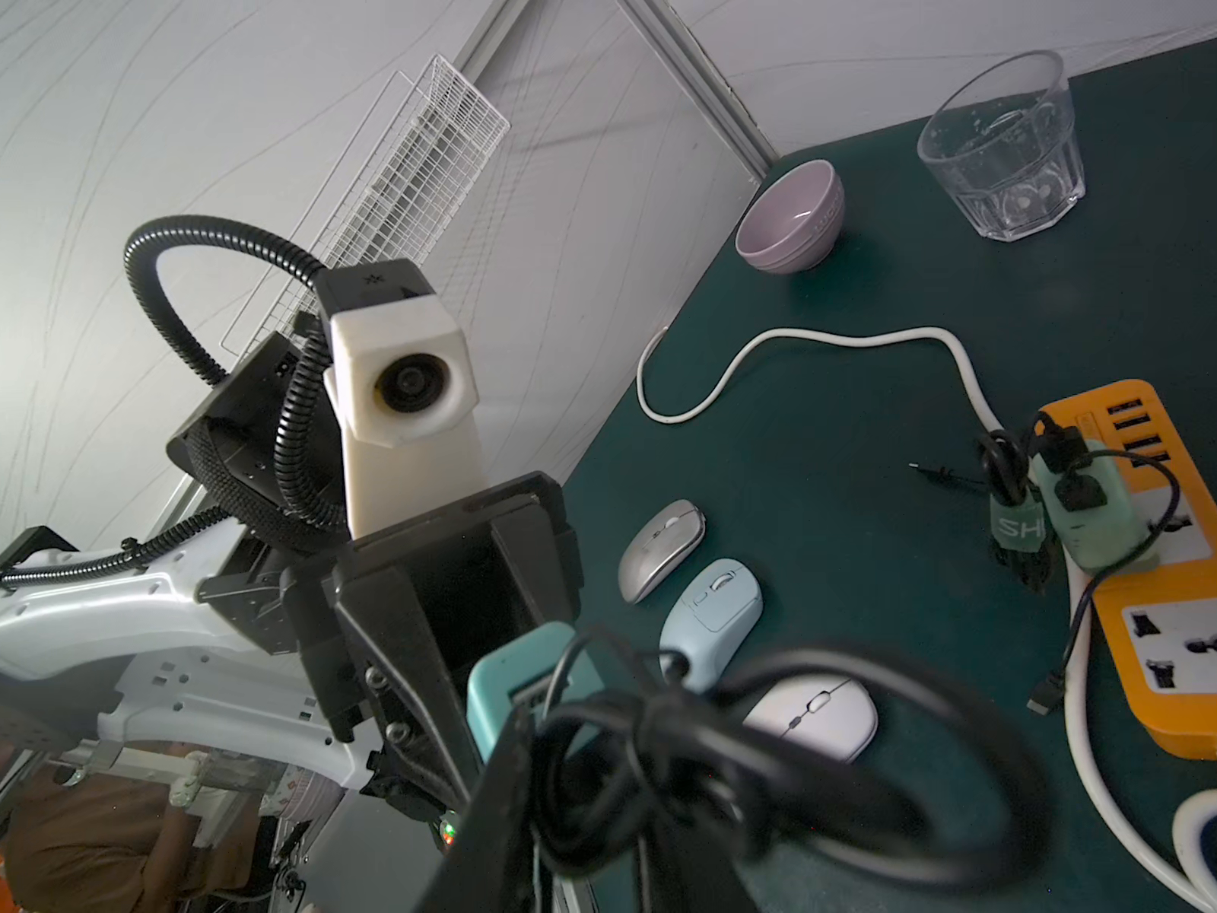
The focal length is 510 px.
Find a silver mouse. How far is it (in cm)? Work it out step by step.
Pixel: (668, 537)
Opposite edges: (619, 587), (697, 509)
Apparent span = √((697 - 619)² + (587 - 509)²) = 110 px
Physical span ≈ 10.6 cm
Depth = focal length × physical span / apparent span = 510 × 10.6 / 110 = 49.1 cm
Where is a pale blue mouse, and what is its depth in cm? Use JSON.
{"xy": [719, 606], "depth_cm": 39.3}
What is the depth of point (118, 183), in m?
0.532
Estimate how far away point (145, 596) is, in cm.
28.6
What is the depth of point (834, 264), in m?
0.545
